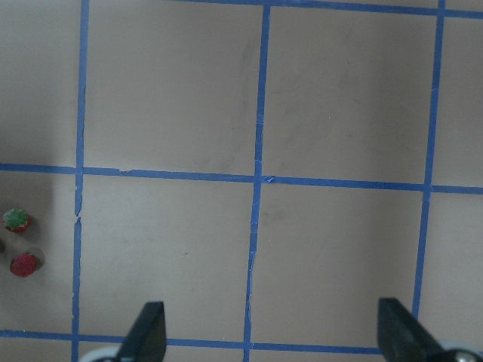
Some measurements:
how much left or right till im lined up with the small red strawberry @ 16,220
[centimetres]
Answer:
left 31.0
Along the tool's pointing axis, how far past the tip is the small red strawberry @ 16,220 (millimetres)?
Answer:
291
